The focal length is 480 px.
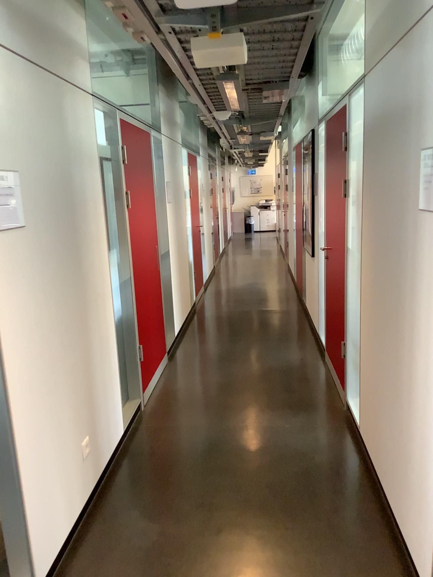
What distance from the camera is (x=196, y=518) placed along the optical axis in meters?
2.37

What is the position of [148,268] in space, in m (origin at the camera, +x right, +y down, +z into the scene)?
(-0.56, -0.12, 4.04)

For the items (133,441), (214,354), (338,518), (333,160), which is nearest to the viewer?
(338,518)

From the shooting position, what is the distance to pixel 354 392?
3051mm

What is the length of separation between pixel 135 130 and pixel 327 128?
149cm

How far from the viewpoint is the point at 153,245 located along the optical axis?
166 inches

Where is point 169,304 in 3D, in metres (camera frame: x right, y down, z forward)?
(-0.46, 0.22, 4.78)

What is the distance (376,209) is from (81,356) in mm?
1628

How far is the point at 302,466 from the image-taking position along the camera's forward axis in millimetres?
2770

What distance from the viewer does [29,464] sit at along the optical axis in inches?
73.4

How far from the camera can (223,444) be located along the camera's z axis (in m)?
3.06

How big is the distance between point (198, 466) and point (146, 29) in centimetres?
234

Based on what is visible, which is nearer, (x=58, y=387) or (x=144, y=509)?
(x=58, y=387)

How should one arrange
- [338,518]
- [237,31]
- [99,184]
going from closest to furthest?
[237,31] < [338,518] < [99,184]

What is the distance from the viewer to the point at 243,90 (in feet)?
11.8

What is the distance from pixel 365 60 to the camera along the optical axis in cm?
242

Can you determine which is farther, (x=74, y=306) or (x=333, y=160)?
(x=333, y=160)

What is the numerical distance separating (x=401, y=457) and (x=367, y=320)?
2.49ft

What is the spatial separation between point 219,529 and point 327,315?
2387 millimetres

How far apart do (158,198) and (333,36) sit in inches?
86.3

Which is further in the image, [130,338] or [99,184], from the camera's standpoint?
[130,338]

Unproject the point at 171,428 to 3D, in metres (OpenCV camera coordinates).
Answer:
(-0.30, 1.01, 3.30)

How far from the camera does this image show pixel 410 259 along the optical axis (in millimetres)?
1869
